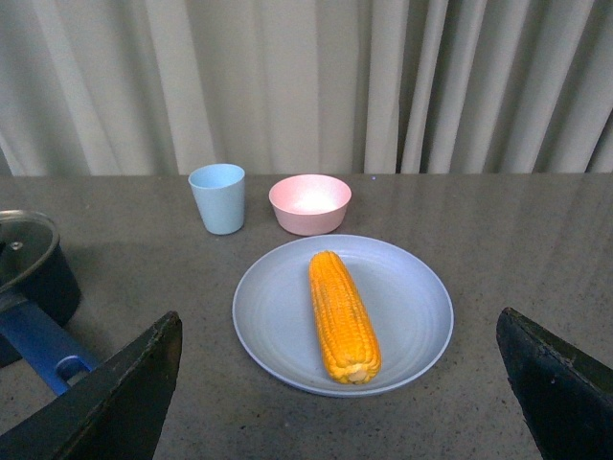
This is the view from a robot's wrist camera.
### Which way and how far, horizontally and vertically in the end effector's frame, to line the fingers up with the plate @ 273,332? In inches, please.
1.7 in left, then 8.2 in down.

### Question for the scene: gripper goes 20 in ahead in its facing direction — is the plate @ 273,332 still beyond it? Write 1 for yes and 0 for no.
0

